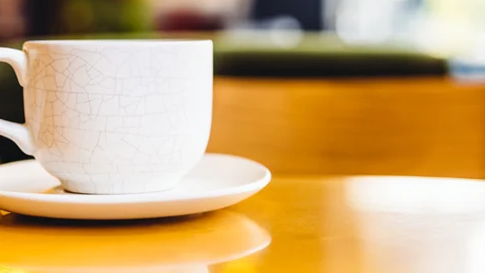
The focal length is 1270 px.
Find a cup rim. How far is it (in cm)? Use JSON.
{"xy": [117, 42], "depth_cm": 58.7}
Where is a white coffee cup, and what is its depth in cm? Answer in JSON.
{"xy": [107, 109], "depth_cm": 57.9}
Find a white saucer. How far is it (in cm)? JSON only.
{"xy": [181, 199], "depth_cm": 55.9}
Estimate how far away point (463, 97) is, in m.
0.88
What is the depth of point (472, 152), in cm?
89.7
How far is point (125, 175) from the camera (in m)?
0.59
